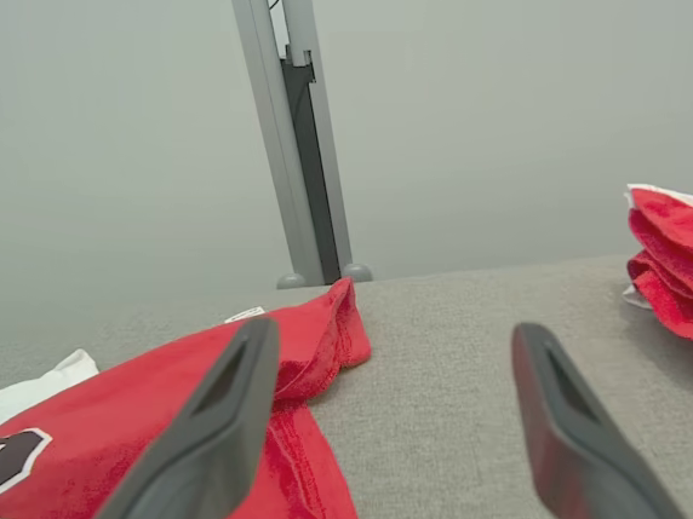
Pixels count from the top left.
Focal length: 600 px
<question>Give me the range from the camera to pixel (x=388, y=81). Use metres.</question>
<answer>0.674</answer>
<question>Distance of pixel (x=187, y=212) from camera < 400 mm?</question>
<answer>No</answer>
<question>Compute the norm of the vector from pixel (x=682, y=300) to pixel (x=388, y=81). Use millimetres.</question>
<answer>469</answer>
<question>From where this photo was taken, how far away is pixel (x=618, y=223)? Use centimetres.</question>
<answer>70.6</answer>
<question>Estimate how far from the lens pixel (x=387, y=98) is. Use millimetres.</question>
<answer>682</answer>
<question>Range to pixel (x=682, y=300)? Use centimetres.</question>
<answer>27.6</answer>
